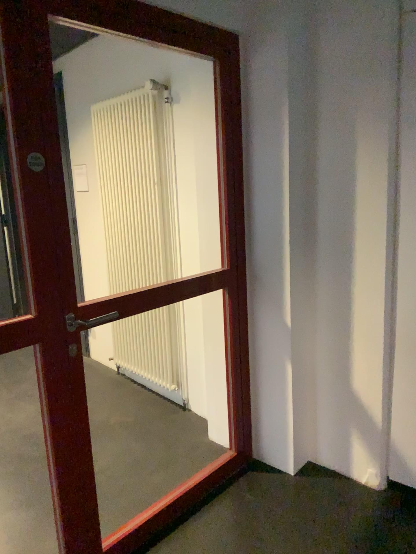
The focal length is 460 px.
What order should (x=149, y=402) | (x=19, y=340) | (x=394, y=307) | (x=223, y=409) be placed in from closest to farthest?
(x=19, y=340), (x=394, y=307), (x=223, y=409), (x=149, y=402)

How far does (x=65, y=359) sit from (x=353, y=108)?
1582 millimetres

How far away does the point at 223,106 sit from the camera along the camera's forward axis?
85.3 inches

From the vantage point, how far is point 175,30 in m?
1.88

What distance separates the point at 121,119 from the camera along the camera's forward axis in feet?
10.1

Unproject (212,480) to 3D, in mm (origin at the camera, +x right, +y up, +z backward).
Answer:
(26, -1031, -2260)

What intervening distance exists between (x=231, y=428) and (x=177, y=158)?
5.28 ft

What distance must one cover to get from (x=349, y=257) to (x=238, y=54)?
3.58 feet

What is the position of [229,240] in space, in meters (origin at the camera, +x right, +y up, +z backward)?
(0.12, 0.16, -2.34)

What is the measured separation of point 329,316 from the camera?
2266 millimetres

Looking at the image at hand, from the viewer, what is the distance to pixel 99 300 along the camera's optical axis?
175 cm

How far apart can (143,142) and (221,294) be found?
1.17m

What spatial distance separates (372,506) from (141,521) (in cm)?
105

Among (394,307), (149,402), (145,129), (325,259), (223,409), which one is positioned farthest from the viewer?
(149,402)

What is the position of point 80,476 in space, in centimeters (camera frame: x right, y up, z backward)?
(-47, -75, -169)

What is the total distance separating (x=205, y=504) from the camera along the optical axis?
7.18ft

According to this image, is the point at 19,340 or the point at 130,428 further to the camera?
the point at 130,428

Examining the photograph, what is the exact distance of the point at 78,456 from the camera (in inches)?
66.0

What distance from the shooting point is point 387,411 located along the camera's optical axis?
7.07 ft

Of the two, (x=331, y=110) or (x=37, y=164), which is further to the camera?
(x=331, y=110)

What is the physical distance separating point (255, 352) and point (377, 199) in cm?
95

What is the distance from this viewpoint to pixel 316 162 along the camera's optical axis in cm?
218
